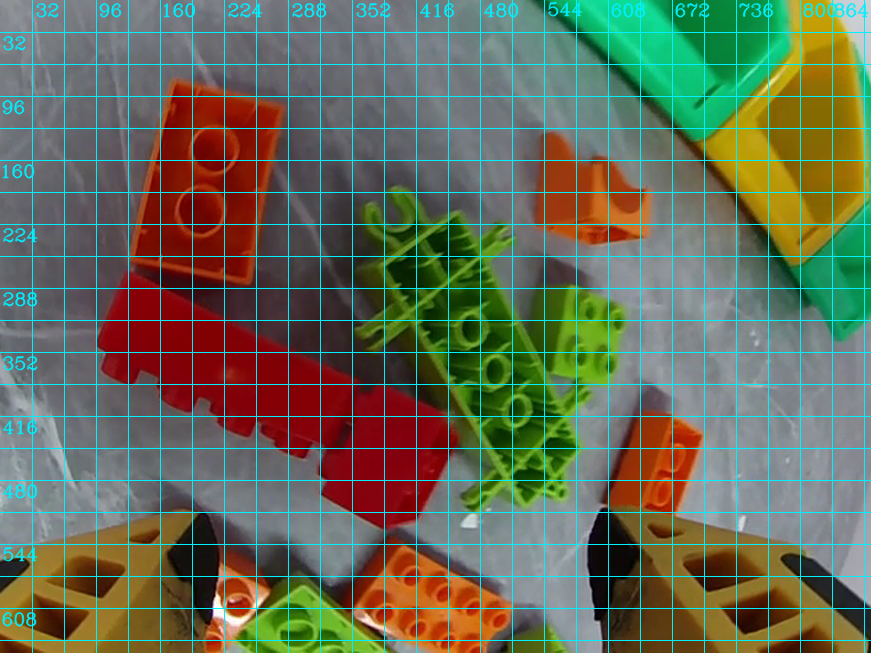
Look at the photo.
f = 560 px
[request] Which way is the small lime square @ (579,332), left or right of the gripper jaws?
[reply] right
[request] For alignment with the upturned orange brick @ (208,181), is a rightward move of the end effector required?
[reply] no
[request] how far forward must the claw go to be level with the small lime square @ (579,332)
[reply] 100 mm
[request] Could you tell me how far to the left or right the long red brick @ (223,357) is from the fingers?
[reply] left: 44 mm
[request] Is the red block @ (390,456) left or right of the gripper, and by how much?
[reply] left: 6 mm
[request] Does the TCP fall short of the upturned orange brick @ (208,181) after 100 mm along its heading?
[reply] no
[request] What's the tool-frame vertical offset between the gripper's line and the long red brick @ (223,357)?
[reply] up: 10 mm
